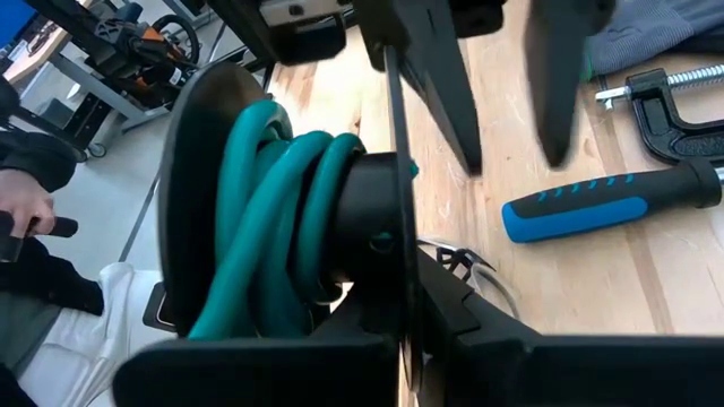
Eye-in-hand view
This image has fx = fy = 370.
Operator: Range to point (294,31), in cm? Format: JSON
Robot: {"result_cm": 16.6}
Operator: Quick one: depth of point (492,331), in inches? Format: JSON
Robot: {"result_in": 2.3}
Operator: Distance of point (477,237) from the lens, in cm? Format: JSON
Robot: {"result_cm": 29.1}
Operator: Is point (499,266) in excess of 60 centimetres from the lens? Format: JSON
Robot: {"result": false}
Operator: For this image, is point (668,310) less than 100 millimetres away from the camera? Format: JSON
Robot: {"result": false}
